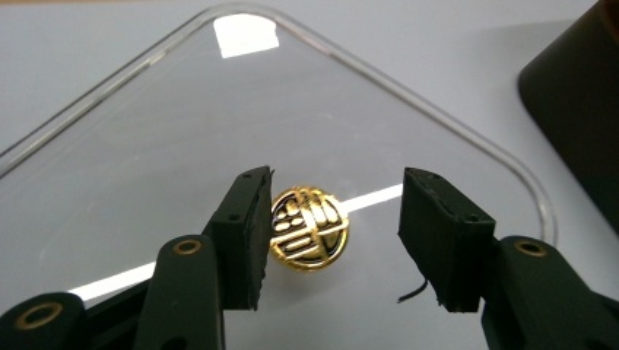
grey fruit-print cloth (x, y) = not in the image
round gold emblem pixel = (311,226)
